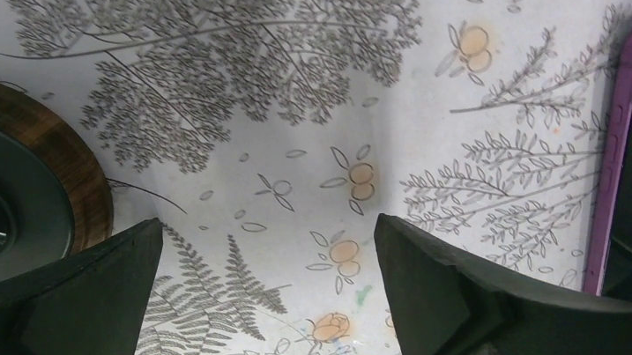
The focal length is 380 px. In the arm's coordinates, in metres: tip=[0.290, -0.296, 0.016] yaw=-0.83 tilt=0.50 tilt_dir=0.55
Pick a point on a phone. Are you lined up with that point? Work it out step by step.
Phone: pixel (616, 258)
Where the gripper would land: (267, 217)
Error right in the image ≈ 0.155 m
Error up in the image ≈ -0.023 m
Image right, in the arm's axes = (cos(yaw), sin(yaw)) = (cos(-0.83), sin(-0.83)) = (0.675, -0.738)
Image up, in the arm's axes = (-sin(yaw), cos(yaw)) = (0.738, 0.675)
Move = error right × image right + error up × image up = 0.155 × (0.675, -0.738) + (-0.023) × (0.738, 0.675) = (0.088, -0.130) m
Target = tip + move = (0.290, -0.296) + (0.088, -0.130) = (0.378, -0.426) m
Distance to move = √(0.088² + (-0.130)²) = 0.157 m
Lined up (within 0.02 m)? 0.157 ≥ 0.02, so no
